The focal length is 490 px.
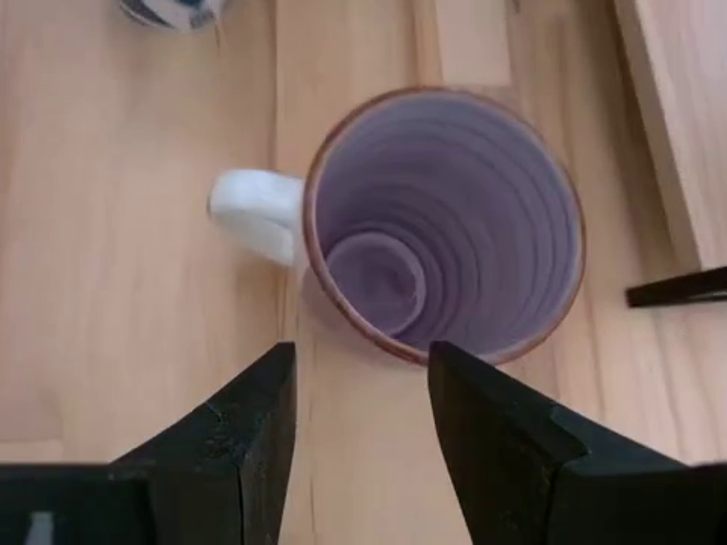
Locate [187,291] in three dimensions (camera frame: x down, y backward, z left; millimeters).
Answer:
(9, -221, 82)

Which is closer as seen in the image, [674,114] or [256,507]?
[256,507]

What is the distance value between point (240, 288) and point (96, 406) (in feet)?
0.26

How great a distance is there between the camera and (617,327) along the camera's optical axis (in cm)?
26.8

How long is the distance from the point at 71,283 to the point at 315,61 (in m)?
0.17

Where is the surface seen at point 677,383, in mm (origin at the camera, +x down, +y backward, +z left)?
(58, -268, -163)

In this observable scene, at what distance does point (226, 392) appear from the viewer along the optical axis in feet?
0.25

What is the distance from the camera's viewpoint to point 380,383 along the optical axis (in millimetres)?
232

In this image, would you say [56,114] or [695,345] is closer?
[56,114]

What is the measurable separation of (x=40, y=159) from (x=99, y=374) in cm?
10.6

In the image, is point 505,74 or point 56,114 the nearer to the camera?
point 56,114

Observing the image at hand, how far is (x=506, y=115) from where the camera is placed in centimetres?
15.7

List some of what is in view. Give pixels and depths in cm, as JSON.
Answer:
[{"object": "mug", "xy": [449, 241], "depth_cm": 21.3}]

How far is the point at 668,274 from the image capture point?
0.923 feet

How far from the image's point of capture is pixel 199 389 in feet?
0.70

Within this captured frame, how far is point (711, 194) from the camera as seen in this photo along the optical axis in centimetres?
24.3

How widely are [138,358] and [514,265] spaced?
6.34 inches

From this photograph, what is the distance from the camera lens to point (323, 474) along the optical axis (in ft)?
0.71
